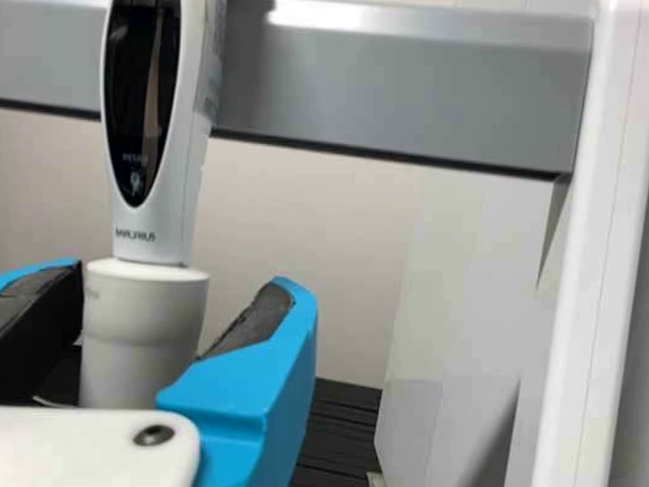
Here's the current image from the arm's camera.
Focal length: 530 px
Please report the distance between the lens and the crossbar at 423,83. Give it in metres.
0.173 metres.

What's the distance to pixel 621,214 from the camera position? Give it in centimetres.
15.6 centimetres.

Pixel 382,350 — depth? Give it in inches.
35.7 inches.

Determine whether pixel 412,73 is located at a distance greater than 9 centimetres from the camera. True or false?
True.

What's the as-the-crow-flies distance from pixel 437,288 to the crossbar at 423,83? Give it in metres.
0.250 metres.

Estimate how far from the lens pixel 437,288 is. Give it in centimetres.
40.2 centimetres.

